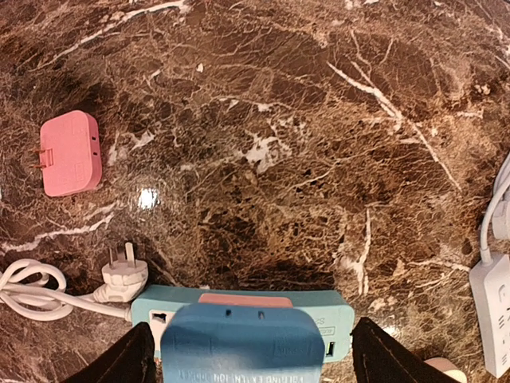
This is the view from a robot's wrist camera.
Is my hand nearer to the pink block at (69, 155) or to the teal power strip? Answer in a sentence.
The fingertips lie closer to one of the pink block at (69, 155) and the teal power strip: the teal power strip.

